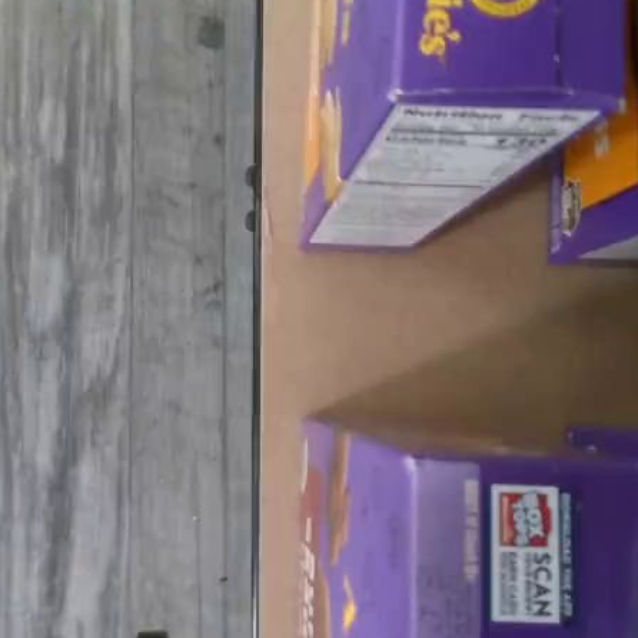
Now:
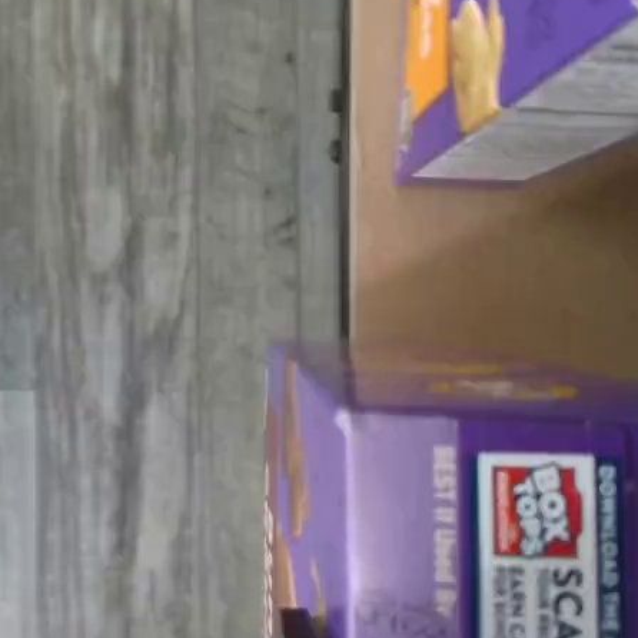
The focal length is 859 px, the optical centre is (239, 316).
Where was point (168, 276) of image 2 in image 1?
[103, 337]
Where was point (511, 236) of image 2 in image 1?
[405, 299]
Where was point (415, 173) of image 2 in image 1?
[311, 240]
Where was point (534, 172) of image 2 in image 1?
[413, 240]
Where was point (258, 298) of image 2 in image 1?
[187, 358]
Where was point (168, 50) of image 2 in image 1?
[107, 133]
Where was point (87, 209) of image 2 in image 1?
[30, 275]
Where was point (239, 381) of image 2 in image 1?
[169, 436]
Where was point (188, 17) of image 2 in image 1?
[125, 105]
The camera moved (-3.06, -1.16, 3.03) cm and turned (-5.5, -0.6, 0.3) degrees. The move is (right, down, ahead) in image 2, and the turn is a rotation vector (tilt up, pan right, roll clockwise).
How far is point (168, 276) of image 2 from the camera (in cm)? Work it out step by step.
Match in image 1: (103, 337)
Lens distortion: small
With the camera's turn undone = (103, 337) rotated by (5.5, 0.6, -0.3) degrees = (112, 255)
Parallax in x = 112 − 168 = -56 px
Pixels from centre = 112 − 239 = -127 px
Depth = (focal length × move right − pixels from centre × move ahead) / parallax = (859 × (-3.06) − (-127) × 3.03) / (-56) = (-2628.54 − (-384.81)) / (-56) = -2243.73 / (-56) = 40.1 cm
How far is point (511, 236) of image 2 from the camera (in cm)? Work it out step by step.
Match in image 1: (405, 299)
Lens distortion: small
With the camera's turn undone = (405, 299) rotated by (5.5, 0.6, -0.3) degrees = (415, 215)
Parallax in x = 415 − 511 = -96 px
Pixels from centre = 415 − 239 = 176 px
Depth = (focal length × move right − pixels from centre × move ahead) / parallax = (859 × (-3.06) − 176 × 3.03) / (-96) = (-2628.54 − 533.28) / (-96) = -3161.82 / (-96) = 32.9 cm
